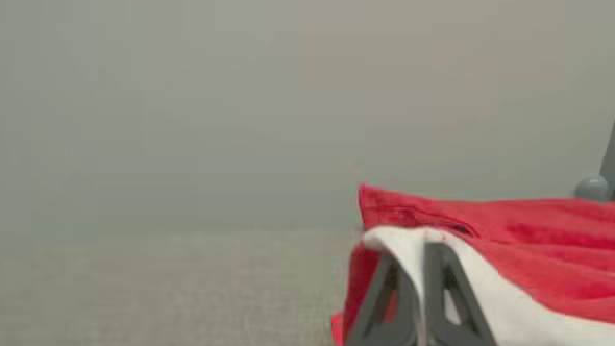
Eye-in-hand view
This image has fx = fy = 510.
the pale wall seen at x=77, y=11 camera range (inches): 17.7
measured depth of pixel x=254, y=127 (inches): 19.4
range to pixel x=228, y=82 (inches): 18.6
pixel x=603, y=3 depth (from camera) (inches): 16.2
